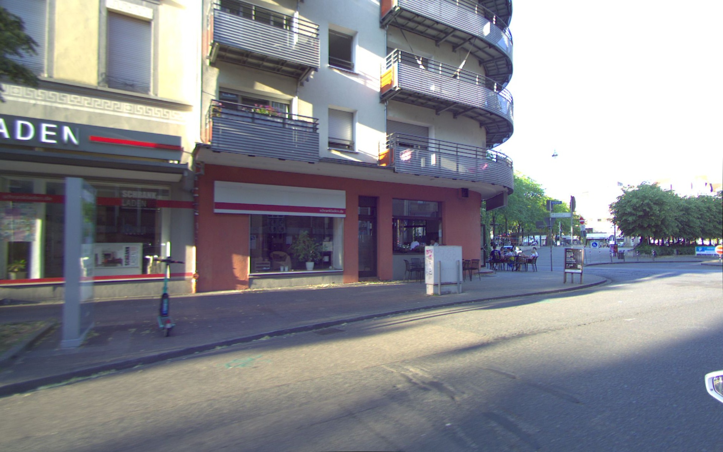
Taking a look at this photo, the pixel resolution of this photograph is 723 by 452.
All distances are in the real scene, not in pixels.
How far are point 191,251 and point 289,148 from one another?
4046 mm

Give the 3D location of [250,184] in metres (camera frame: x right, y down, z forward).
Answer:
(-3.56, -1.33, 11.64)

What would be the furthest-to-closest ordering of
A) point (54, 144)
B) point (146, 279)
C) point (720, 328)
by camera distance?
point (146, 279) → point (54, 144) → point (720, 328)

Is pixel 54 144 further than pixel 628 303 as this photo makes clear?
No

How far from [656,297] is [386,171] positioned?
28.2 ft

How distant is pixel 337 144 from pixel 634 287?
11022 mm

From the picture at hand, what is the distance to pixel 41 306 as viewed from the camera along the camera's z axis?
8.26 meters

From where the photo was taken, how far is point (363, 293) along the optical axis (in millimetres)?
10420

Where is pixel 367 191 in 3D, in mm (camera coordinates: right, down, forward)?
(109, -1341, 13867)

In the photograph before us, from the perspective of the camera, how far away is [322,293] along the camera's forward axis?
408 inches

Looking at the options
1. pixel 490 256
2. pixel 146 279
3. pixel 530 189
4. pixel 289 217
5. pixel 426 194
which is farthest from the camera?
pixel 530 189

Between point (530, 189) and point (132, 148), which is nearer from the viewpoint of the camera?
point (132, 148)

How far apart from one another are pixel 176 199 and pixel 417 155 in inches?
314

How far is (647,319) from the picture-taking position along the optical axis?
7082 millimetres

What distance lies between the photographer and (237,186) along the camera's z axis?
11427 mm

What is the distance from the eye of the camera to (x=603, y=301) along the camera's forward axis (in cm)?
916

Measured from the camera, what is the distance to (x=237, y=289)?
36.0 ft

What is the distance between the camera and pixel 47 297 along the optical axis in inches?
363

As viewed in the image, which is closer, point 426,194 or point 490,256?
point 426,194

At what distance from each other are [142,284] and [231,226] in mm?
2794

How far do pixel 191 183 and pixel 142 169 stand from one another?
166 cm

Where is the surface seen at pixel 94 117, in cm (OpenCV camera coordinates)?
(-714, -282, 980)

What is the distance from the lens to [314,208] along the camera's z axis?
1267 centimetres
